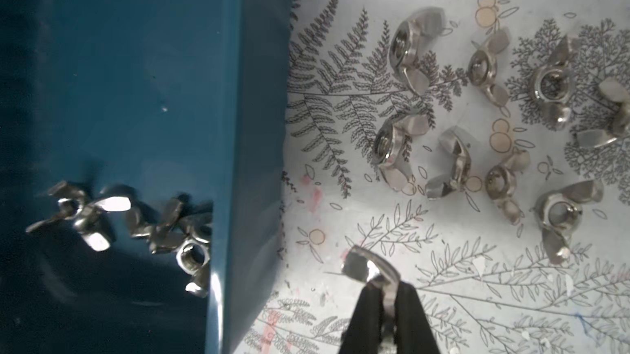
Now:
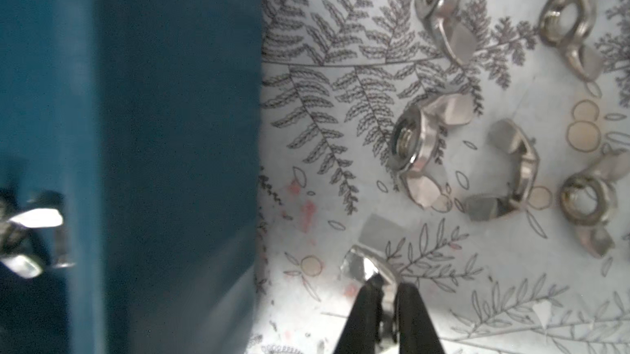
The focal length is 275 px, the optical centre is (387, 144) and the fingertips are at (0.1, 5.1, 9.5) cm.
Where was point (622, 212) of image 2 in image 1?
[527, 193]
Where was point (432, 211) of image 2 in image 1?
[402, 194]
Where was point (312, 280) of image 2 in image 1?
[317, 247]
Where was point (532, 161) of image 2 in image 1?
[464, 157]
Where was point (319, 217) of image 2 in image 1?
[323, 201]
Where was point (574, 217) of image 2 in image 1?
[493, 195]
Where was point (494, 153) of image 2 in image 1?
[442, 154]
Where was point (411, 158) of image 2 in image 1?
[386, 155]
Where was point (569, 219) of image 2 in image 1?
[491, 197]
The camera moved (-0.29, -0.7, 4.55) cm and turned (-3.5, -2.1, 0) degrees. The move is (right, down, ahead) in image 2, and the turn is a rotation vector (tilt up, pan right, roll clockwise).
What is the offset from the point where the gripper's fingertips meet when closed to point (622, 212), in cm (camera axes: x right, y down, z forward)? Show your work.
In image 1: (527, 193)
Lens distortion: small
With the camera's turn undone = (527, 193) rotated by (3.5, 2.1, 0) degrees = (539, 177)
Disparity in x = 539 − 622 = -83 px
Pixels from centre = 539 − 387 = 152 px
Depth = (focal length × move right − pixels from centre × move ahead) / disparity = (275 × (-0.29) − 152 × 4.55) / (-83) = (-79.75 − 691.6) / (-83) = -771.35 / (-83) = 9.3 cm
Right of the camera ≈ 8.0 cm
Down from the camera ≈ 2.1 cm
From the fingertips = (right, down, depth) − fingertips = (8.0, 2.1, 9.3) − (0.1, 5.1, 9.5) = (7.9, -3.0, -0.2) cm
Is that point where the fingertips would close? no
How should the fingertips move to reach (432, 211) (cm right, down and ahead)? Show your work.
In image 1: (402, 194)
Lens distortion: small
With the camera's turn undone = (402, 194) rotated by (3.5, 2.1, 0) degrees = (412, 177)
Disparity in y = 177 − 211 = -34 px
Pixels from centre = 177 − 144 = 33 px
Depth = (focal length × move down − pixels from centre × move ahead) / disparity = (275 × (-0.7) − 33 × 4.55) / (-34) = (-192.5 − 150.15) / (-34) = -342.65 / (-34) = 10.1 cm
Right of the camera ≈ 1.7 cm
Down from the camera ≈ 2.3 cm
From the fingertips = (right, down, depth) − fingertips = (1.7, 2.3, 10.1) − (0.1, 5.1, 9.5) = (1.6, -2.8, 0.6) cm
Is that point where the fingertips would close? no
